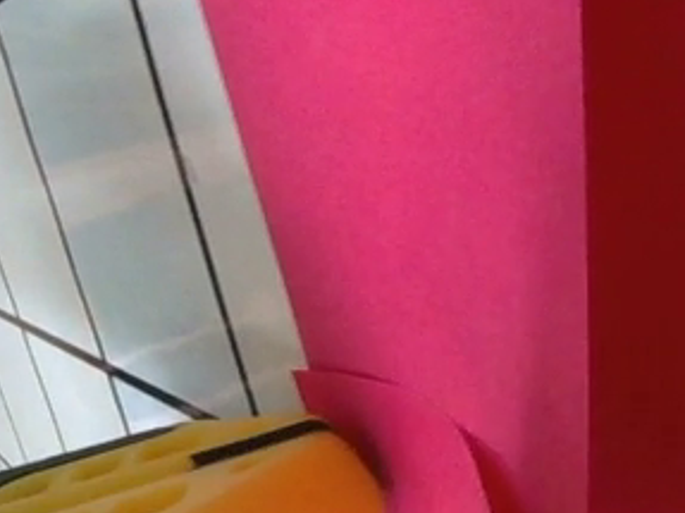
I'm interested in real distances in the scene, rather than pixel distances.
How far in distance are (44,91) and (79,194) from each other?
0.083 feet

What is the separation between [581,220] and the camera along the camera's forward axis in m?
0.083

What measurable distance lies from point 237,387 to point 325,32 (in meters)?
0.094

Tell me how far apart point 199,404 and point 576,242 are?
0.144 meters

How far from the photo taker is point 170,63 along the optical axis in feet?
0.539

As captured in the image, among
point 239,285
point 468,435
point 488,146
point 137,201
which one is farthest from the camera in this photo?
point 137,201

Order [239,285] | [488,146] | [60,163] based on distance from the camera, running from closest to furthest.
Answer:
[488,146], [239,285], [60,163]

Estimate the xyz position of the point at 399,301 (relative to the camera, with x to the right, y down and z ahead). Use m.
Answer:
(0.007, 0.006, 0.119)

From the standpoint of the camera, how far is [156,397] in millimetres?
241

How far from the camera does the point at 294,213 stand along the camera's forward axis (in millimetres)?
139

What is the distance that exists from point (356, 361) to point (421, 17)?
0.056 m

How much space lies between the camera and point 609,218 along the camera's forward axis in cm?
8.0

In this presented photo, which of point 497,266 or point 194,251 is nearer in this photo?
point 497,266

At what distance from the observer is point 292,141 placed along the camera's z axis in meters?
0.132

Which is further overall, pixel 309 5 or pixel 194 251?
pixel 194 251

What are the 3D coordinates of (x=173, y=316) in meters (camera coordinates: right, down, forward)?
(-0.035, 0.013, 0.209)

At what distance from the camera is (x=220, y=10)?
13.8 centimetres

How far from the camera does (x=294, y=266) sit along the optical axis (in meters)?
0.145

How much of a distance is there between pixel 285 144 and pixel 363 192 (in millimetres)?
20

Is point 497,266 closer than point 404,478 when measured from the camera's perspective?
Yes

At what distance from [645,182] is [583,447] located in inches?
1.13

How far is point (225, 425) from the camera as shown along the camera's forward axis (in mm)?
161

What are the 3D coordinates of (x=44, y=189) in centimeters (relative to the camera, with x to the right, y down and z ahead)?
(-7.8, -1.8, 26.8)
